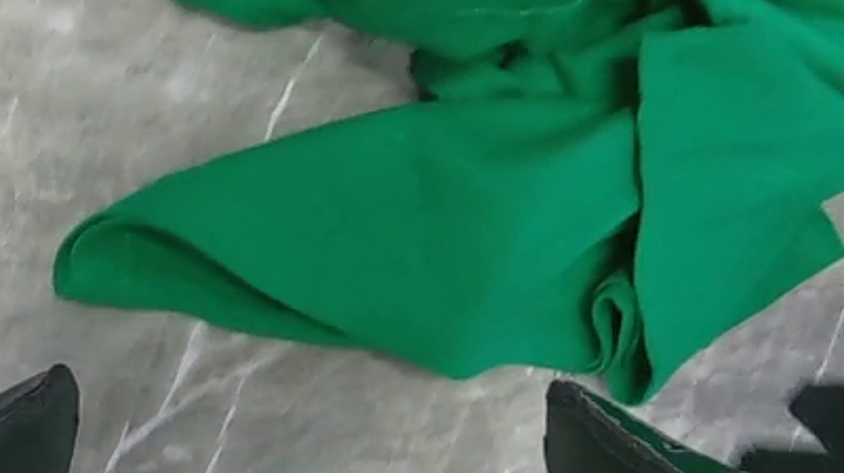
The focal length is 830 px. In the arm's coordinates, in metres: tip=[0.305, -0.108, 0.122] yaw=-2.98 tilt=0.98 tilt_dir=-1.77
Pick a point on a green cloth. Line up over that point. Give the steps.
Green cloth: at (653, 70)
Where the gripper would land: (152, 358)
Gap right in the image: about 0.134 m
Gap up in the image: about 0.090 m
Image right, in the arm's axes = (cos(yaw), sin(yaw)) = (cos(-2.98), sin(-2.98)) = (-0.987, -0.161)
Image up, in the arm's axes = (-sin(yaw), cos(yaw)) = (0.161, -0.987)
Move = gap right * image right + gap up * image up = 0.134 * (-0.987, -0.161) + 0.090 * (0.161, -0.987) = (-0.118, -0.110) m
Target = tip + move = (0.305, -0.108) + (-0.118, -0.110) = (0.187, -0.218) m
Distance to move = sqrt((-0.118)^2 + (-0.110)^2) = 0.161 m
Lined up already (within 0.02 m)? 0.161 >= 0.02, so no
